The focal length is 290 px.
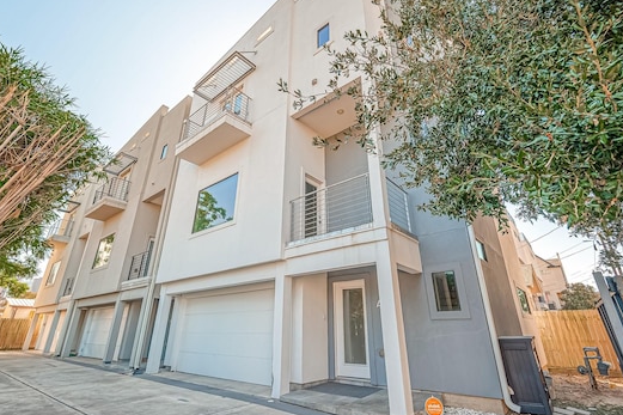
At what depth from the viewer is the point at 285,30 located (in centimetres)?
875

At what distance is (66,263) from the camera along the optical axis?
16.6 m

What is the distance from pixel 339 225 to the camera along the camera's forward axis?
7275 millimetres

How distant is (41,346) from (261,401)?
19.5m

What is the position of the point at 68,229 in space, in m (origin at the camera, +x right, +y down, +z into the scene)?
(-14.93, 1.28, 18.01)

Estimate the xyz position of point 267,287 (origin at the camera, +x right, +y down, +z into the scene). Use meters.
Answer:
(-1.08, 1.95, 7.20)

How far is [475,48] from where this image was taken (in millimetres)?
3073

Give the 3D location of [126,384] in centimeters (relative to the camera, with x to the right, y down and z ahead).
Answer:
(-423, 403, 678)

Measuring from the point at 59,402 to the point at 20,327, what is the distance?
751 inches

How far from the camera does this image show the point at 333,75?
6711 mm

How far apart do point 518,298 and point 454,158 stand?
22.4ft

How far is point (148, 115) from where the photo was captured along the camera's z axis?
574 inches

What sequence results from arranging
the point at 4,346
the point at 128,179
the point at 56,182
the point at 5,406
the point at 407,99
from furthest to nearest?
1. the point at 4,346
2. the point at 128,179
3. the point at 5,406
4. the point at 407,99
5. the point at 56,182

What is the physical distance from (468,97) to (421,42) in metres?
1.23

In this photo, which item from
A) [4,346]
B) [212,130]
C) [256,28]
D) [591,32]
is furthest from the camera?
[4,346]

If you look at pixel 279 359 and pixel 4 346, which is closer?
pixel 279 359

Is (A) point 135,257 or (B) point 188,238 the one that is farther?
(A) point 135,257

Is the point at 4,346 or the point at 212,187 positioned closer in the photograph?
the point at 212,187

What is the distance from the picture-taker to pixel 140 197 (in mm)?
12219

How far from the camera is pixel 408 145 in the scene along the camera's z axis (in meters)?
4.08

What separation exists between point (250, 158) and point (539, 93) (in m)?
6.43

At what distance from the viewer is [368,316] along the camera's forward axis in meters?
6.33

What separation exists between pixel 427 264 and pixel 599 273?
3271 millimetres
